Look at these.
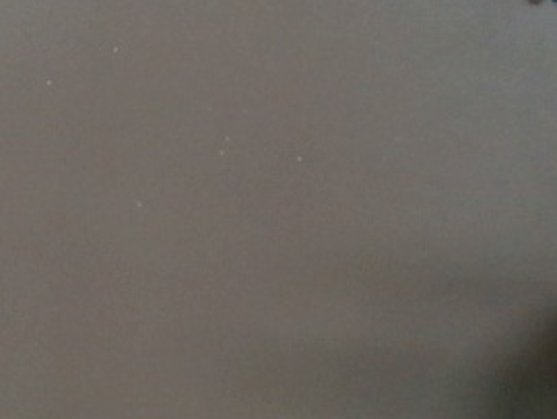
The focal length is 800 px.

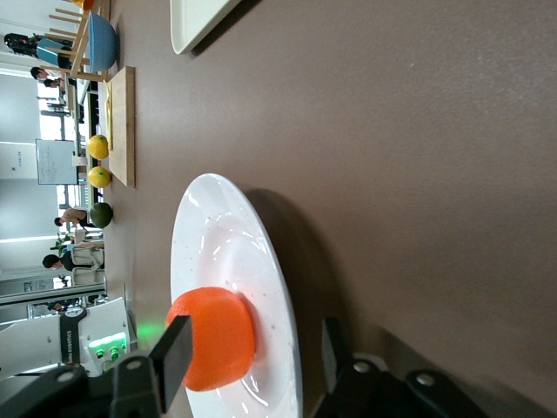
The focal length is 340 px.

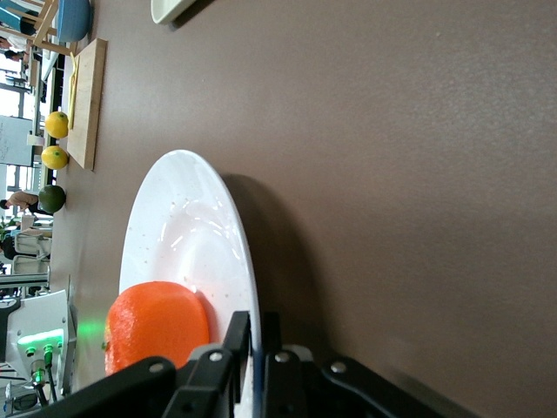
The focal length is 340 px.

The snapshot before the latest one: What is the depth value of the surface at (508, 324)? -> 11.0 centimeters
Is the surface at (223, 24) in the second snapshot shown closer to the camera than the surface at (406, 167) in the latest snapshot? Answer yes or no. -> no
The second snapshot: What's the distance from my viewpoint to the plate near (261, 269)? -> 23.6 centimeters
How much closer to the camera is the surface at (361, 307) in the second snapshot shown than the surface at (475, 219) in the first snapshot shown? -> 43.7 centimeters
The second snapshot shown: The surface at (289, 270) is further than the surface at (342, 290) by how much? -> 4.3 centimeters
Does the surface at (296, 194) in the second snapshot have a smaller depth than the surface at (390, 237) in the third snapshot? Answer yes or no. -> no
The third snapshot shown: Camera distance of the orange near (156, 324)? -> 19.4 centimeters
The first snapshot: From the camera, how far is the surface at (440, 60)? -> 57.4 centimeters
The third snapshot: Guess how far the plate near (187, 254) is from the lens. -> 25.1 centimeters
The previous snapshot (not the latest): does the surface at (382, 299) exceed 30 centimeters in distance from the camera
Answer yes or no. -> no
